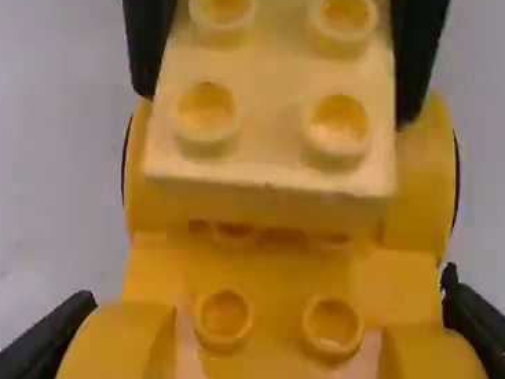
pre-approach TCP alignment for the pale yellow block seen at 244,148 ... left: 0.3 centimeters, then up: 3.8 centimeters
